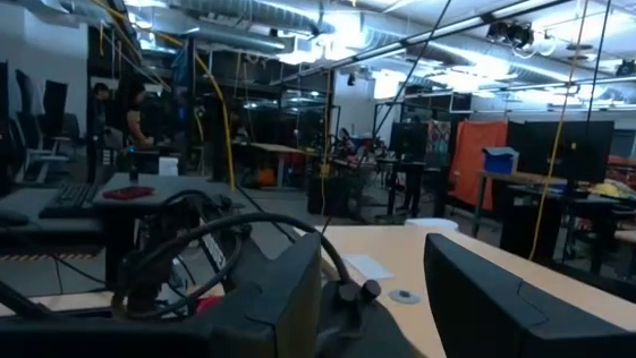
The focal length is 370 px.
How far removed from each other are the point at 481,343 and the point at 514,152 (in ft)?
12.335

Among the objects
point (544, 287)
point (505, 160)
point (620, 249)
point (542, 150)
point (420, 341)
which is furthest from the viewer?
point (505, 160)

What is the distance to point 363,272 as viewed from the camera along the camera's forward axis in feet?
3.242

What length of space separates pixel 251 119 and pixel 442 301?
18.995 feet

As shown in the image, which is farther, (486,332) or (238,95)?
(238,95)

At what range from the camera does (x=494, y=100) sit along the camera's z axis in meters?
5.137

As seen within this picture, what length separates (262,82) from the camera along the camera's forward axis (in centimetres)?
566.1

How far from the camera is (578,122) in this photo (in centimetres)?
231.3

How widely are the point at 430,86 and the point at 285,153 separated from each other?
7.724ft

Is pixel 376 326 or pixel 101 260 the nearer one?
pixel 376 326

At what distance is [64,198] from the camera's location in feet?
4.128

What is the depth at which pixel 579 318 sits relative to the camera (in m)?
0.055

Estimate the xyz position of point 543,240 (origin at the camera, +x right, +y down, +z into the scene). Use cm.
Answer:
(162.9, 44.6, 256.1)

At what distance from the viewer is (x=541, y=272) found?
1092 mm

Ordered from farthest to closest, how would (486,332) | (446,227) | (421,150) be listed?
1. (421,150)
2. (446,227)
3. (486,332)

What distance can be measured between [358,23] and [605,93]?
12.041ft

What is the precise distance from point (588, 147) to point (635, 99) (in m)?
3.712

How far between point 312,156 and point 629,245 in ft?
13.457

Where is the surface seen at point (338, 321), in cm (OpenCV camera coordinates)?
(1.4, 9.3, 24.0)

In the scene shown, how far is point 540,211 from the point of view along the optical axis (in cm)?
242.7

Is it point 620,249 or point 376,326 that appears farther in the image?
point 620,249

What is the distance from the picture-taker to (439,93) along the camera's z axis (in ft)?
17.084

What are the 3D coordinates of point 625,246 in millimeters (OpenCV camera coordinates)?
(1893, 415, 2152)
